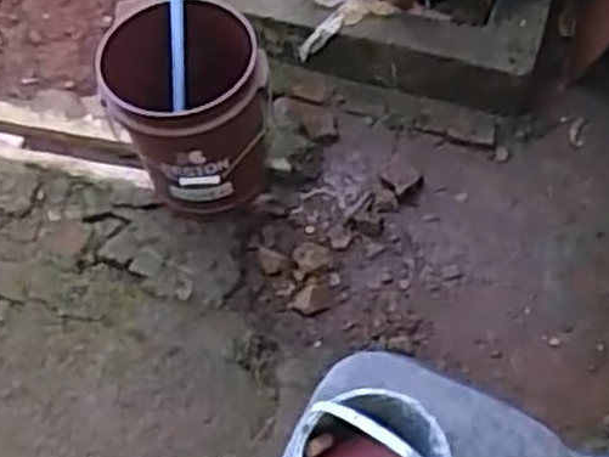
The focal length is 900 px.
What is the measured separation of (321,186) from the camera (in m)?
2.012

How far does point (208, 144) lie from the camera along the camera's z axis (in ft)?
5.603

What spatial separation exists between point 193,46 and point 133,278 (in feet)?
1.709

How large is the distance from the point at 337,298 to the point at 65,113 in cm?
78.1

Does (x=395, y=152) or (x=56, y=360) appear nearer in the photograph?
(x=56, y=360)

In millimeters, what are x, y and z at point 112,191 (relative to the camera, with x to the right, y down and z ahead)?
(-416, -81, 2006)

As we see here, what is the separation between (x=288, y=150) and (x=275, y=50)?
26.0 centimetres

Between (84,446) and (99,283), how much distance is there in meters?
0.344

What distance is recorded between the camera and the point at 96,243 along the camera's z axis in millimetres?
1942

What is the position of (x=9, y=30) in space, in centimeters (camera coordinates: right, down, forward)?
(-73.2, -49.3, 230.5)

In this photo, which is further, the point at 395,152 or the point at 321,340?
the point at 395,152

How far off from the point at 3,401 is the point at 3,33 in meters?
0.992

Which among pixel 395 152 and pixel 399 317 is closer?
pixel 399 317

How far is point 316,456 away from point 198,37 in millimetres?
887

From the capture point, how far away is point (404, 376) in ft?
4.196

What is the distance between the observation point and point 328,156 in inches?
80.66

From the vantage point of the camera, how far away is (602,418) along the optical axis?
169.2cm

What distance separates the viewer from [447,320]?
1.853m

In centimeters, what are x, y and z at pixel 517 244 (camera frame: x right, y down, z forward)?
(46.0, 3.6, 191.4)

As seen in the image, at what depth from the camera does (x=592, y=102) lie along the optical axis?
2.043 meters

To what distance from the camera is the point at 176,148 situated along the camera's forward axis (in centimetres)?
170.7
